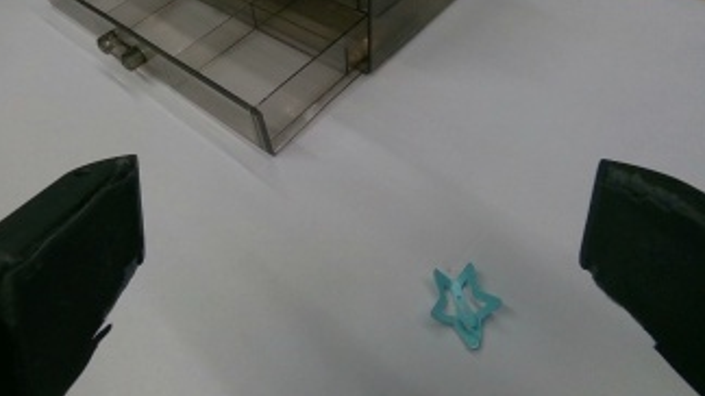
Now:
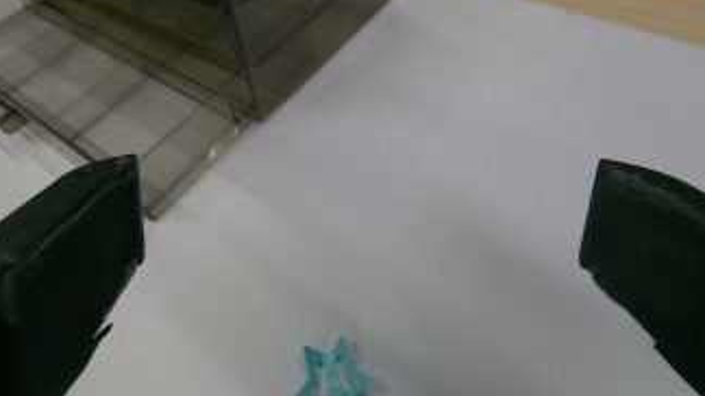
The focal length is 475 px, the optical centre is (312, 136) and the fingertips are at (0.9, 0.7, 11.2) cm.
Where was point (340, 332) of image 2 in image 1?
[466, 260]
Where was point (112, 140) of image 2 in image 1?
[225, 83]
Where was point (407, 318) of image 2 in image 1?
[528, 254]
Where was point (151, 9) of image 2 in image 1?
out of view
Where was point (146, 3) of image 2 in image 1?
out of view
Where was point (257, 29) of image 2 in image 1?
out of view
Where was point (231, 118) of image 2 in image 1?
[342, 69]
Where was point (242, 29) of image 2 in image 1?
out of view
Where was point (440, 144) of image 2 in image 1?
[544, 106]
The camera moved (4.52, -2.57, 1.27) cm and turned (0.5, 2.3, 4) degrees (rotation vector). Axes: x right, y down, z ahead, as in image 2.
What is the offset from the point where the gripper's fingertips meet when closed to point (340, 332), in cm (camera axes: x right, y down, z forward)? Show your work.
Match in image 1: (466, 260)
Lens distortion: small
Without the rotation = (466, 260) rotated by (-0.5, -2.3, -4) degrees = (454, 253)
Parallax in x = 454 - 340 = 114 px
Pixels from centre = 454 - 312 = 142 px
Depth = (focal length · move right - pixels from centre · move ahead) / parallax = (475 · 4.52 - 142 · 1.27) / 114 = (2147 - 180.34) / 114 = 1966.66 / 114 = 17.3 cm
Right of the camera = (x - centre x) · depth / focal length = (340 - 312) · 17.3 / 475 = 1.0 cm
Down from the camera = (y - centre y) · depth / focal length = (332 - 136) · 17.3 / 475 = 7.1 cm
Offset = (right, down, depth) - fingertips = (1.0, 7.1, 17.3) - (0.9, 0.7, 11.2) = (0.1, 6.4, 6.1) cm
Between the fingers? no
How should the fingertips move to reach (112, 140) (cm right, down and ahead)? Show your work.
Match in image 1: (225, 83)
Lens distortion: small
Without the rotation = (225, 83) rotated by (-0.5, -2.3, -4) degrees = (202, 94)
Parallax in x = 202 - 112 = 90 px
Pixels from centre = 202 - 312 = -110 px
Depth = (focal length · move right - pixels from centre · move ahead) / parallax = (475 · 4.52 - (-110) · 1.27) / 90 = (2147 - (-139.7)) / 90 = 2286.7 / 90 = 25.4 cm
Right of the camera = (x - centre x) · depth / focal length = (112 - 312) · 25.4 / 475 = -10.7 cm
Down from the camera = (y - centre y) · depth / focal length = (140 - 136) · 25.4 / 475 = 0.2 cm
Offset = (right, down, depth) - fingertips = (-10.7, 0.2, 25.4) - (0.9, 0.7, 11.2) = (-11.6, -0.5, 14.2) cm
Between the fingers? no
